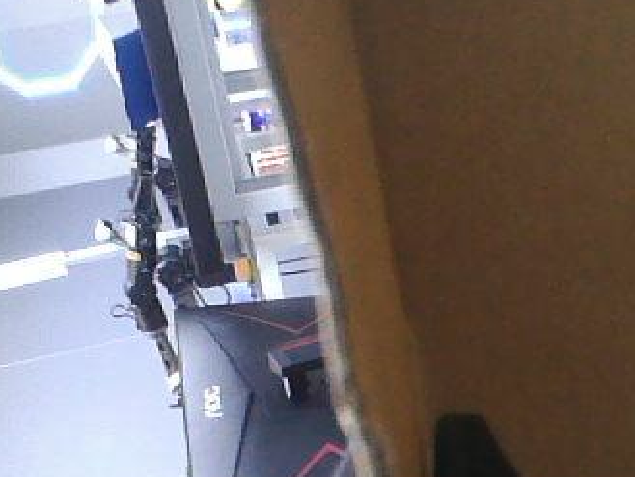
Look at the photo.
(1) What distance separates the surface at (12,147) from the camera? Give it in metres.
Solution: 4.562 metres
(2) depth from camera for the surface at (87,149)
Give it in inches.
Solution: 181.7 inches
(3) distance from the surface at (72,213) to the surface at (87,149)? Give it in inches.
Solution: 12.3 inches
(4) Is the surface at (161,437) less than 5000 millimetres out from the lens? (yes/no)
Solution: yes
